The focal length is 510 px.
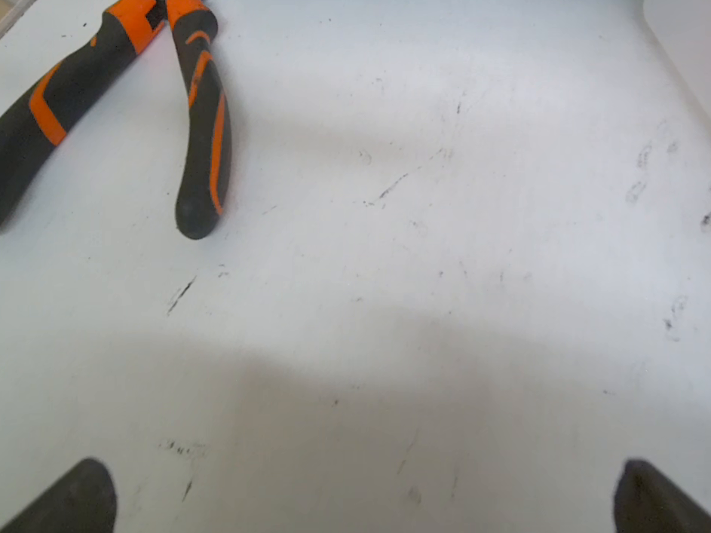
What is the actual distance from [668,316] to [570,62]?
0.359 ft

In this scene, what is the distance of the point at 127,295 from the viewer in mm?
178

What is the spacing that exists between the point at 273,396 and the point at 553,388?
8.4cm

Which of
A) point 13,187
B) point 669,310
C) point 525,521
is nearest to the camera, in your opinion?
point 525,521

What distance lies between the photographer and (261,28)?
233 mm

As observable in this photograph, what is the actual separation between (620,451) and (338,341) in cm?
8.5

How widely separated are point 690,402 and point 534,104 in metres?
0.114

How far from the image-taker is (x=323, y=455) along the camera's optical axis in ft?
0.498

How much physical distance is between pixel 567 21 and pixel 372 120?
0.347ft

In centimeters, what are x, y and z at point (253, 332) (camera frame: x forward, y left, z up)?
(16.9, 3.3, -1.9)

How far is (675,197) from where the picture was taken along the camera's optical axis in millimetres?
179

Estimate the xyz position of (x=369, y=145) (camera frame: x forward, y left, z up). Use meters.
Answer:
(0.199, -0.006, 0.046)

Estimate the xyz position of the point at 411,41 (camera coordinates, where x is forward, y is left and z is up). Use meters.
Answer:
(0.222, -0.026, 0.097)

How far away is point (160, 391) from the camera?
0.163 m

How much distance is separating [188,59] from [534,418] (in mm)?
177

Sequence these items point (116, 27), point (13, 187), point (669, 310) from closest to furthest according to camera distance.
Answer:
1. point (669, 310)
2. point (13, 187)
3. point (116, 27)

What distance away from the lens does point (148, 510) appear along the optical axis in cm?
14.9

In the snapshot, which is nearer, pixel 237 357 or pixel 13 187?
pixel 237 357

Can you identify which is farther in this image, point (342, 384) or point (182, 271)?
point (182, 271)

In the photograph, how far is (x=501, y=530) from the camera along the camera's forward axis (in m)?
0.141

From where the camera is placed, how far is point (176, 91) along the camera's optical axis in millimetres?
219

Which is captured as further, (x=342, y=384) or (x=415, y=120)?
(x=415, y=120)

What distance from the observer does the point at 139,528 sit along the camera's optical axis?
0.148 metres
